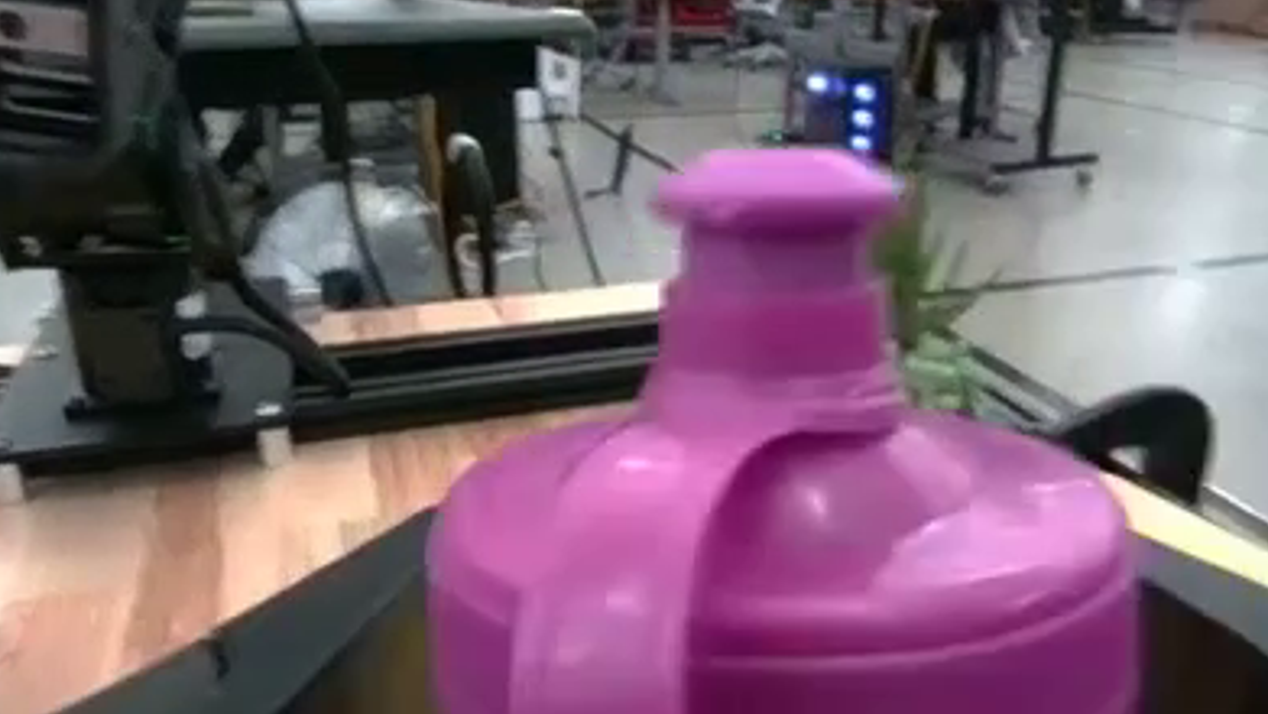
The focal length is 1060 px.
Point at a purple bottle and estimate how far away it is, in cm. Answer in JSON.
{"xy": [783, 579], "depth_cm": 6.3}
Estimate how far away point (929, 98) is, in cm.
506.1
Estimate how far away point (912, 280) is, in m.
0.39
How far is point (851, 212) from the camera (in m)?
0.07
